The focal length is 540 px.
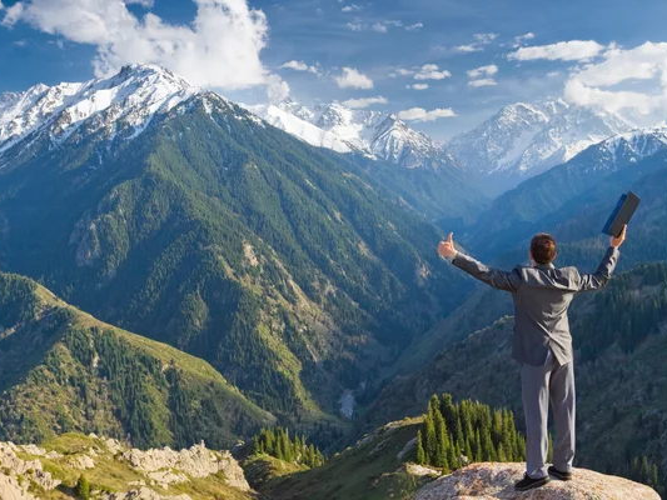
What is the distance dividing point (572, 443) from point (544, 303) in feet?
15.2

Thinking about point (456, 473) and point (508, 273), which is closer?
point (508, 273)

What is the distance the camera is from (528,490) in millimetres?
16663

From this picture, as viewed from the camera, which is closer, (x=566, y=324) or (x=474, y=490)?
(x=566, y=324)

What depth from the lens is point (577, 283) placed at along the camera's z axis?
591 inches

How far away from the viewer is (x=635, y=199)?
611 inches

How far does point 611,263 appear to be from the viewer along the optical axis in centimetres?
1590

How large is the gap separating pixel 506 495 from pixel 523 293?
282 inches

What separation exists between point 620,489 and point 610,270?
285 inches

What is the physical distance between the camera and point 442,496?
19.2 m

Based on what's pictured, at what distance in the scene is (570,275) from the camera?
49.0ft

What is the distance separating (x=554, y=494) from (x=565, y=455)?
1208 millimetres

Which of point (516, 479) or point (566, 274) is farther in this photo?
point (516, 479)

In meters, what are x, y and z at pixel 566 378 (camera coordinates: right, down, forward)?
(6.58, 3.65, 15.42)

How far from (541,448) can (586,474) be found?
3.72 m

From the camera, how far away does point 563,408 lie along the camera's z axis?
51.7 feet

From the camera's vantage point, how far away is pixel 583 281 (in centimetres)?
1527

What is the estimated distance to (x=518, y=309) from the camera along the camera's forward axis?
15246mm

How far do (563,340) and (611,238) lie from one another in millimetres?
3866

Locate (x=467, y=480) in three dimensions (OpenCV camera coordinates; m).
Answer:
(4.84, 8.41, 19.78)

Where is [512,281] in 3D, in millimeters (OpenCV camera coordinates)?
(4765, 859, 14544)
